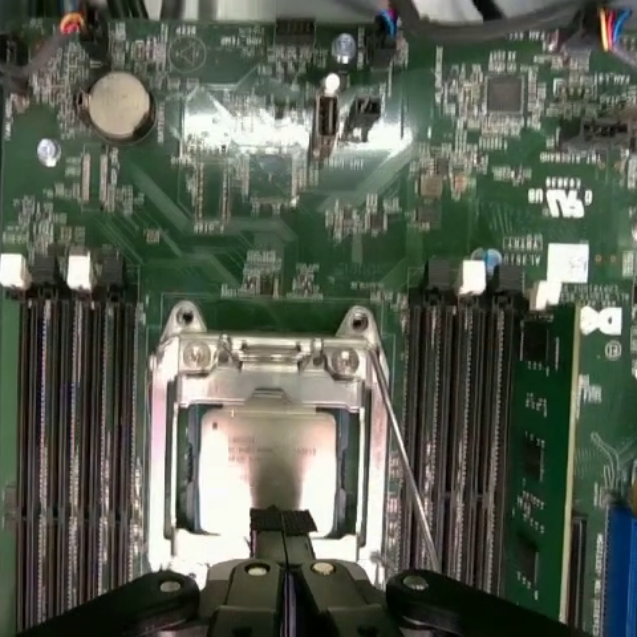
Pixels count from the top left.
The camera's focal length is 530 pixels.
Answer: to be horizontally centred in the photo, the silver cpu cover seen at (173, 445) moves right.
The way the coin battery must go, vertically in the frame, to land at the green card is down.
The green card, compared to the silver cpu cover seen at (173, 445), appears on the right side in the image.
Moving the coin battery over to the green card requires a horizontal shift in the frame to the right.
The coin battery is the target; the vertical direction the silver cpu cover seen at (173, 445) needs to travel in the image is up.
